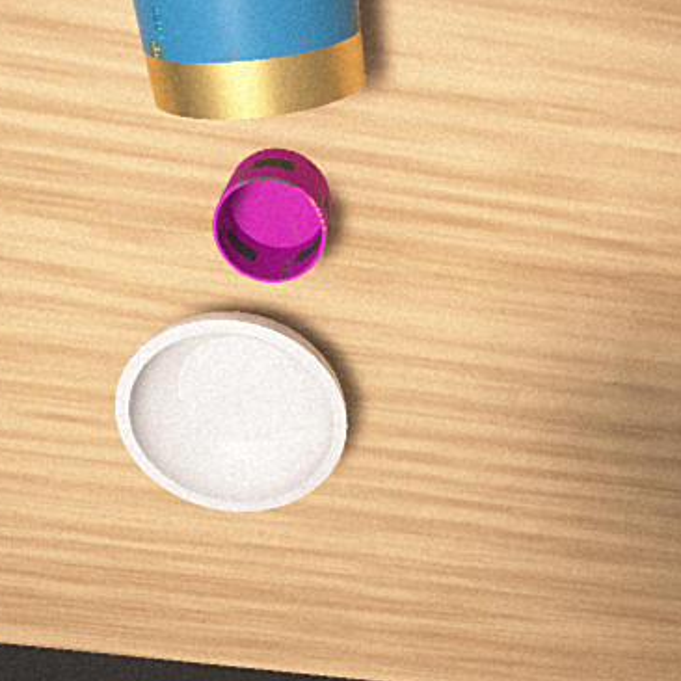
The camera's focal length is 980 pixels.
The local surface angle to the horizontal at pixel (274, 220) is 0°.
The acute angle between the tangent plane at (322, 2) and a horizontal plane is 49°.
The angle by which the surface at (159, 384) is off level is 42°.
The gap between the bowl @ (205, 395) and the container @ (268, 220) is 2 cm.
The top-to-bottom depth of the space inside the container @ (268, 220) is 3 cm.
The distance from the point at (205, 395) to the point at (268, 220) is 8 cm.
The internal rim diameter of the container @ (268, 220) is 3 cm.
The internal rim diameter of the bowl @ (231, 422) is 8 cm.
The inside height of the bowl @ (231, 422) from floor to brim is 2 cm.
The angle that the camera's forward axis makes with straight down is 29°.
